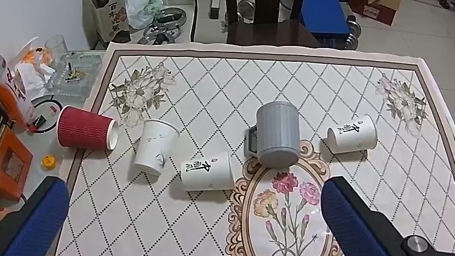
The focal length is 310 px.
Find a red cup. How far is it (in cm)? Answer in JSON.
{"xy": [84, 127], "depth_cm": 57.0}
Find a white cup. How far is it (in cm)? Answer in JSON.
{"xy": [205, 171], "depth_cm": 50.6}
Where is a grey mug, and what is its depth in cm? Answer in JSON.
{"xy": [278, 132], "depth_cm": 52.6}
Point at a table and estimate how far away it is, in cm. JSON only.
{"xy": [445, 151], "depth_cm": 53.1}
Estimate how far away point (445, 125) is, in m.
0.575
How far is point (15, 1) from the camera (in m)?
0.748
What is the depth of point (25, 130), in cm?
66.2
